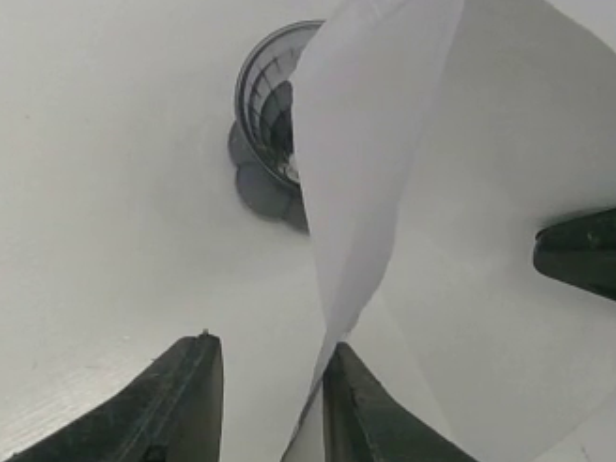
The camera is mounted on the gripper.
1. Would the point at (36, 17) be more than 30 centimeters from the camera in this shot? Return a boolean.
true
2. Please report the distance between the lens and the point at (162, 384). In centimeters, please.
11.1 centimeters
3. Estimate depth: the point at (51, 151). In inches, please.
17.3 inches
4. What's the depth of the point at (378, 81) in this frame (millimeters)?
135 millimeters
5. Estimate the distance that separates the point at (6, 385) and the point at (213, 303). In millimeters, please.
123 millimeters
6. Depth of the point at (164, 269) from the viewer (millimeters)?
434 millimeters
